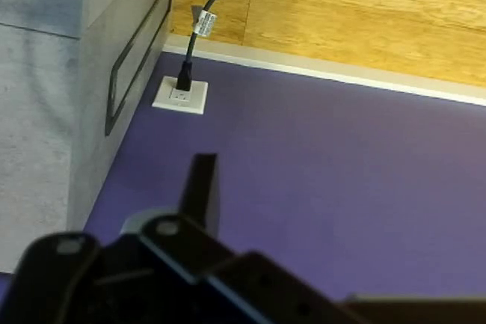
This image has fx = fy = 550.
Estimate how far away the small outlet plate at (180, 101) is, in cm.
88.2
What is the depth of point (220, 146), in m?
0.773
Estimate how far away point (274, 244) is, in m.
0.598
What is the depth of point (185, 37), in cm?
114.3
